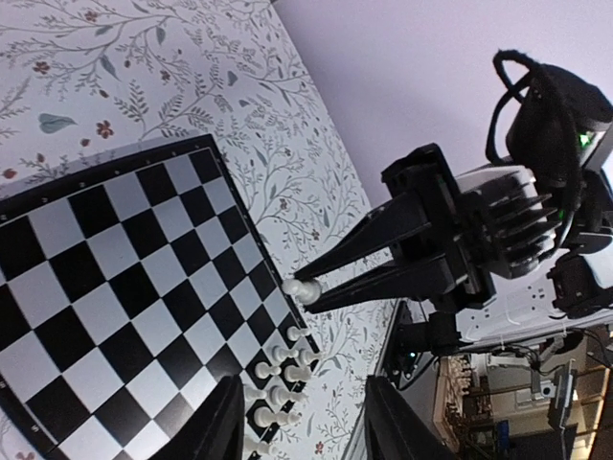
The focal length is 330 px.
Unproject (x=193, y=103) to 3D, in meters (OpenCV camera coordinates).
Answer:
(-0.121, -0.133, 0.329)

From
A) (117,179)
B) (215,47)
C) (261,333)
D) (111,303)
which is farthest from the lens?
(215,47)

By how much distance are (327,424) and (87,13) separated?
0.540 metres

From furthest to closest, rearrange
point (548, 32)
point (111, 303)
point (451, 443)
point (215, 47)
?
point (451, 443), point (548, 32), point (215, 47), point (111, 303)

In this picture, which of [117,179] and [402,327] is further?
[402,327]

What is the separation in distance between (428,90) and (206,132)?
0.475 meters

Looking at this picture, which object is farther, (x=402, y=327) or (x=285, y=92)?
(x=402, y=327)

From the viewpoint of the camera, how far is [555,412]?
63.3 centimetres

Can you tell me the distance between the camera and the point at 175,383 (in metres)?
0.210

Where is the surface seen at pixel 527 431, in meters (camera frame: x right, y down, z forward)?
(2.503, 2.310, 2.560)

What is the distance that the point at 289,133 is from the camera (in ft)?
1.600

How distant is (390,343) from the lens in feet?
1.909

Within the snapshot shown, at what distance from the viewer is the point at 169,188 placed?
257mm

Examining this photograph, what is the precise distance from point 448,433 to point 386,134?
83.4 centimetres

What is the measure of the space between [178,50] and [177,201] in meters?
0.200

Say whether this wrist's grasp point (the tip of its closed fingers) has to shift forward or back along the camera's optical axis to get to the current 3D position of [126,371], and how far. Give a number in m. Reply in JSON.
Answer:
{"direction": "forward", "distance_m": 0.089}

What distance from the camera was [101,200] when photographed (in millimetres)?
202

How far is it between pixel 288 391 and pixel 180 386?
13.0 cm

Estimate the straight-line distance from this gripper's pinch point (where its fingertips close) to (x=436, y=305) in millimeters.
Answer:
142

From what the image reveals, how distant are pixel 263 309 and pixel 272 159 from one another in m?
0.207

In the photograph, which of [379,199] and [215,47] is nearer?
[215,47]

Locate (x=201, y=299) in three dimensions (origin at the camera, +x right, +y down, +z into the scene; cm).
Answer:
(-8.4, 6.1, 25.5)

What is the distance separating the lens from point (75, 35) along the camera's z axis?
213 mm

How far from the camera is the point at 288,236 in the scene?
1.358 feet

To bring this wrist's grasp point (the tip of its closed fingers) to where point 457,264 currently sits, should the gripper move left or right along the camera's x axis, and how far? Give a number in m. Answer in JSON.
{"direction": "right", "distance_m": 0.082}

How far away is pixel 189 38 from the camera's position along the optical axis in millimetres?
346

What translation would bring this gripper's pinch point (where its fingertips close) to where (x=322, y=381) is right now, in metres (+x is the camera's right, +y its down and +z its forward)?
(0.023, 0.147, 0.291)
